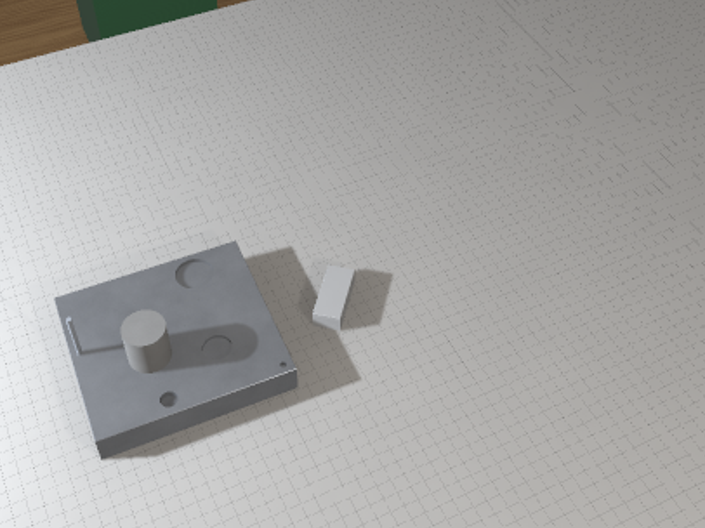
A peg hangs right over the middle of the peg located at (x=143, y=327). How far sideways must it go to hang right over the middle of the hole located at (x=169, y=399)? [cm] 4.7cm
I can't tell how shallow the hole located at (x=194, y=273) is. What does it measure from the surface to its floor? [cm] 0.4cm
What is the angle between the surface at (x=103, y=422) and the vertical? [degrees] 90°
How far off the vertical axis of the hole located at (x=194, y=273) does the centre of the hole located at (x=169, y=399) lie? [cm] 13.0cm
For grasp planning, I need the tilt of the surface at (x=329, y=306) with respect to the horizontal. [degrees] 1°
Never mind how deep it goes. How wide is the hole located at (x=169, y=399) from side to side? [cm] 1.5cm
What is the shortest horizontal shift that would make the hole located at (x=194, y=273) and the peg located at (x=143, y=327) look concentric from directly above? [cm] 9.2cm
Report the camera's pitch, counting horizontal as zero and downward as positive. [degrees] 50°
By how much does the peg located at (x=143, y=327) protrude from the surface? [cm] 3.8cm
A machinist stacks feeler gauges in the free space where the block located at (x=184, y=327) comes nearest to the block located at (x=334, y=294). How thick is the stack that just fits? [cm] 3.6cm
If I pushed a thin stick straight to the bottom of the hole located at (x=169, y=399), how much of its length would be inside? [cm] 0.6cm
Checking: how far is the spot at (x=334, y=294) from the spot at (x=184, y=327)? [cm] 13.4cm
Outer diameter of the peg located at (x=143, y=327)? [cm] 3.6cm
